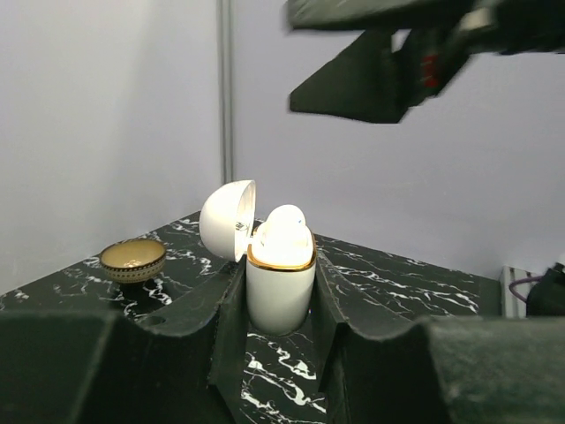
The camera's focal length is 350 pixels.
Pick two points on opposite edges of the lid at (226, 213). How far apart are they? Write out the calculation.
Real span ≈ 2.8 cm
Endpoints: (222, 257), (230, 183)
Span in pixels = √((230 − 222)² + (257 − 183)²) = 74 px
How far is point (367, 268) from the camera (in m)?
0.705
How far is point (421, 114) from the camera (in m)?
0.718
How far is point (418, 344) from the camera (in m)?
0.043
